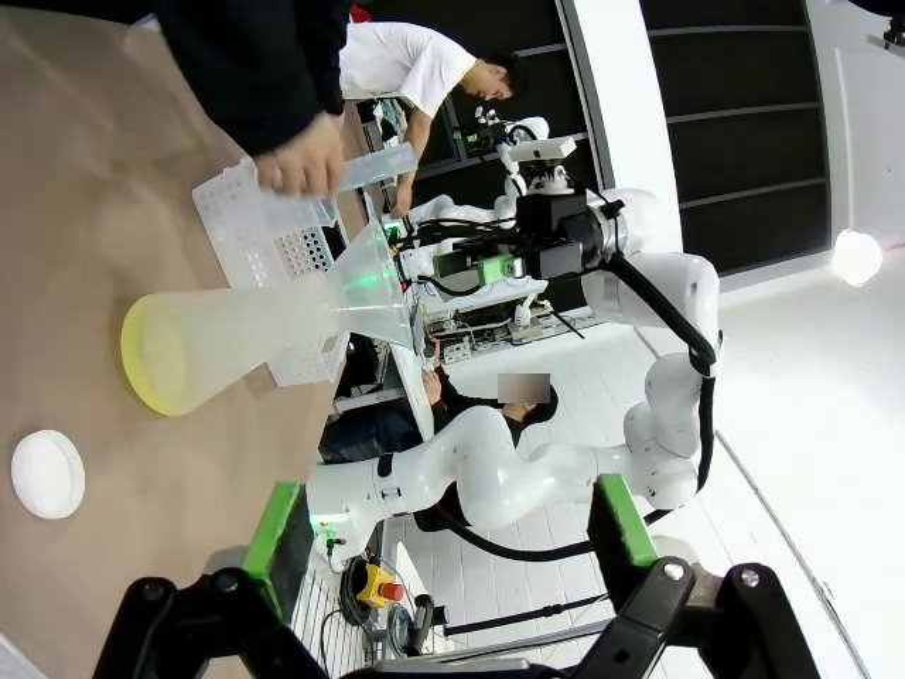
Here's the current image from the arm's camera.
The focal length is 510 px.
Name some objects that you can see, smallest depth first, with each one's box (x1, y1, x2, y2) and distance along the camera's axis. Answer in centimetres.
- white round lid: [11, 430, 85, 519], 23.2 cm
- conical flask: [120, 222, 411, 416], 36.3 cm
- white plastic basket: [192, 158, 349, 386], 52.7 cm
- red emergency stop button: [379, 583, 404, 601], 96.5 cm

